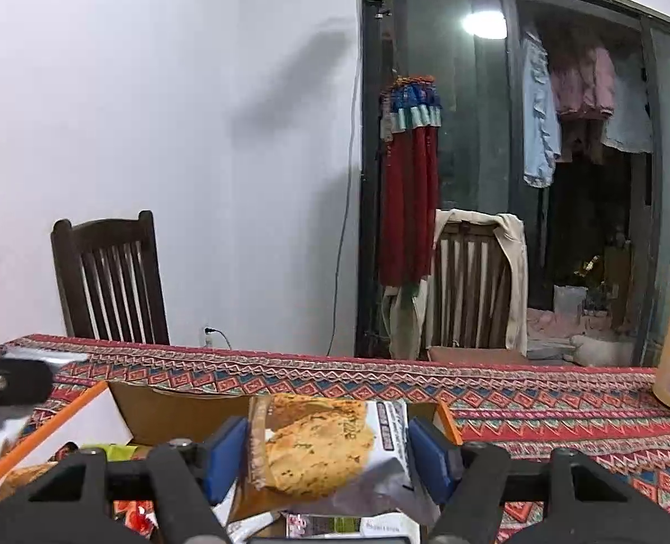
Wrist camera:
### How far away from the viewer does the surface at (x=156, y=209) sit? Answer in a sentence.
As far as I can tell, the surface at (x=156, y=209) is 1.23 m from the camera.

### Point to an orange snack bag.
(x=317, y=443)

